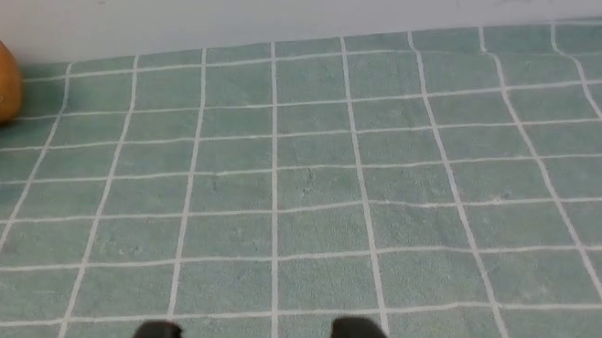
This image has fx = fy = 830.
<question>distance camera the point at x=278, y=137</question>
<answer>Estimated at 493 mm.</answer>
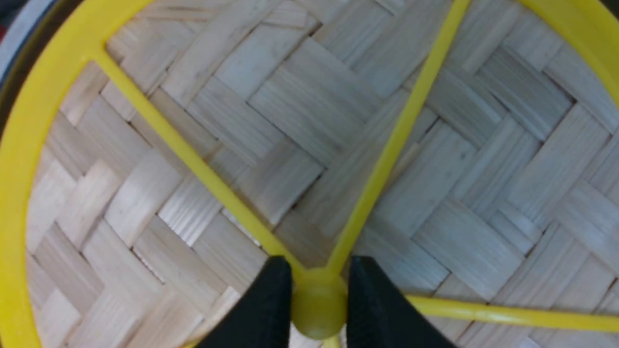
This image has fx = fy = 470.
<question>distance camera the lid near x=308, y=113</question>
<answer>Estimated at 117 mm.</answer>
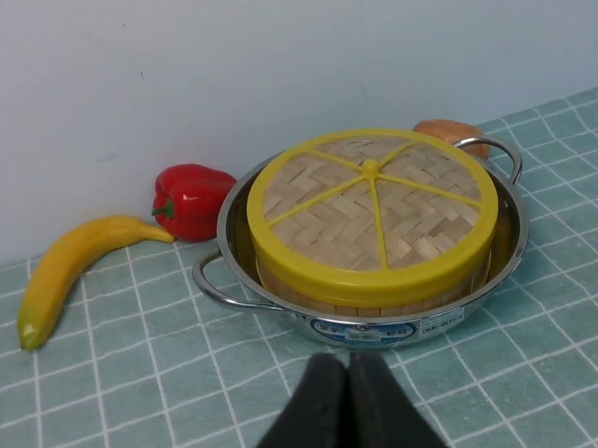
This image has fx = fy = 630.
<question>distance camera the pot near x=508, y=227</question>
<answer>Estimated at 554 mm.</answer>
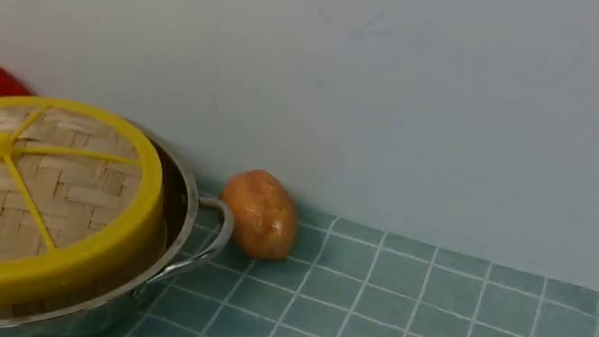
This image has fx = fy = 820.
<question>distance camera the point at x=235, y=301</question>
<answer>Estimated at 652 mm.</answer>
